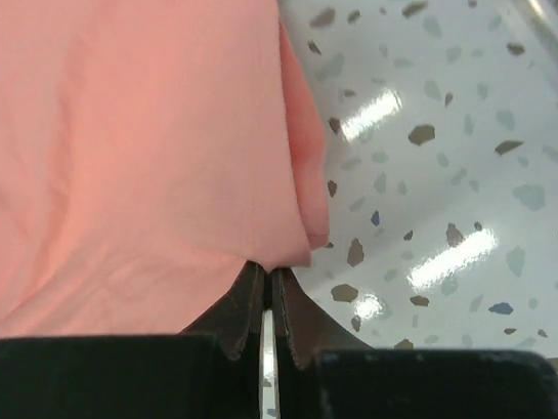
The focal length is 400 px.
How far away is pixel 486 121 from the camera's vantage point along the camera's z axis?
0.288 m

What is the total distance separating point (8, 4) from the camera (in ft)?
1.157

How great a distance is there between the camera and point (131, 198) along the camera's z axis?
333mm

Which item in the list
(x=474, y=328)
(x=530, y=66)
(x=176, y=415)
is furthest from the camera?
(x=474, y=328)

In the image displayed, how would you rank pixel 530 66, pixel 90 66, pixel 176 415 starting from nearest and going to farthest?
pixel 176 415, pixel 530 66, pixel 90 66

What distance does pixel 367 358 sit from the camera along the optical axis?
3.2 centimetres

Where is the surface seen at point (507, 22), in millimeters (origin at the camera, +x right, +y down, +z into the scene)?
(158, -129, 281)

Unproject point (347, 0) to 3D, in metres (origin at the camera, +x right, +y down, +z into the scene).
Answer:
(0.051, -0.156, 0.302)

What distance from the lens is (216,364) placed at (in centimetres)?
3.9

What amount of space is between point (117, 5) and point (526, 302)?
393mm

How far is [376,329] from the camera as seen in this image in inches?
12.60

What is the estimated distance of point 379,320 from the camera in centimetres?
31.9

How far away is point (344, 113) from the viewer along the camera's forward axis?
0.310 m

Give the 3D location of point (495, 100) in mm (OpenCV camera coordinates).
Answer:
(152, -77, 286)

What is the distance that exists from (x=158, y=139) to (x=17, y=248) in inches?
7.26

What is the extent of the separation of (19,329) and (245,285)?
371 millimetres

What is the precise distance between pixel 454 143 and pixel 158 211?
23.0 cm

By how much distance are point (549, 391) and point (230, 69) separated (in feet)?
0.969

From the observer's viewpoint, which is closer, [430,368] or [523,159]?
[430,368]

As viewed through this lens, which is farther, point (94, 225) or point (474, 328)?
point (94, 225)

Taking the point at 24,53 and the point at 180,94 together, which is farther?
the point at 24,53

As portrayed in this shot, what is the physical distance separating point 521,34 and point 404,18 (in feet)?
0.261

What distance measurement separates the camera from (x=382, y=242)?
1.026 ft
